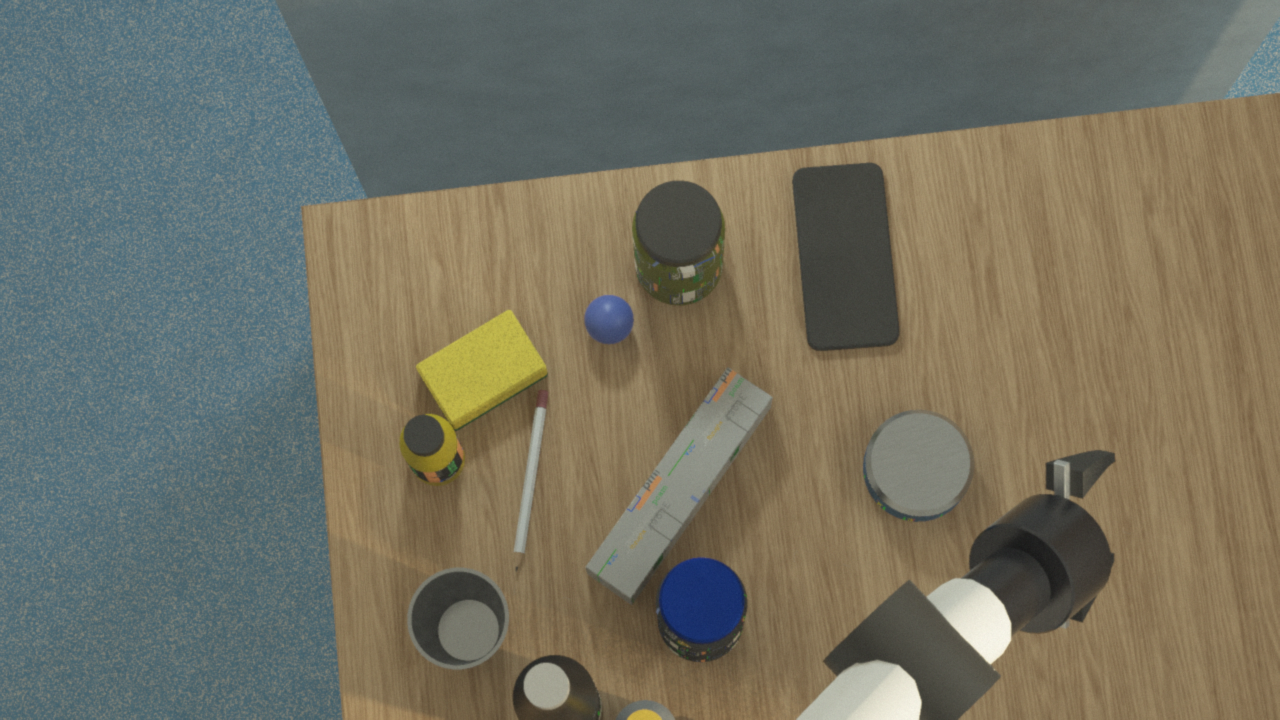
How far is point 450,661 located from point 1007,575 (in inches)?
18.54

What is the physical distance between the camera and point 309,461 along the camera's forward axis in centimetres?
263.8

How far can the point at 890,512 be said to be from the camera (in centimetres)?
168.5

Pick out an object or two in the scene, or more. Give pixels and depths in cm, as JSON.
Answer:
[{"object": "cup", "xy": [458, 618], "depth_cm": 168.1}, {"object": "sponge", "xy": [482, 370], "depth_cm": 170.2}]

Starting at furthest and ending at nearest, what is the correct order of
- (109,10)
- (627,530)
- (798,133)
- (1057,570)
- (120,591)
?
(109,10) > (120,591) > (798,133) > (627,530) > (1057,570)

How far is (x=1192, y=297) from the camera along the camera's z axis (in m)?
1.734

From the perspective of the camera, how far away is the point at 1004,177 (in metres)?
1.761

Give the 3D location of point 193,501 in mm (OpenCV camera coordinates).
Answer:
(-548, 174, 2630)

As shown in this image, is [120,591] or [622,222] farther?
[120,591]

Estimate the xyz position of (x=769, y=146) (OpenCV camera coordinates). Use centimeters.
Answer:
(14.2, -23.4, 234.5)

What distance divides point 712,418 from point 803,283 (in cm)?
14.4

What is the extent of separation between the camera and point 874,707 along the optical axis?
1255 mm

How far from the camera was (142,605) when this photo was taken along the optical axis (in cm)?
260.1

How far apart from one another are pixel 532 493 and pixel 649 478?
0.328ft

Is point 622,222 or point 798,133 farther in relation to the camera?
point 798,133

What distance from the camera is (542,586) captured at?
1689 mm

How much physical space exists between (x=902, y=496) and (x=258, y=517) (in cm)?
117.3

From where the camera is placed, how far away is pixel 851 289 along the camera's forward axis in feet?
5.685
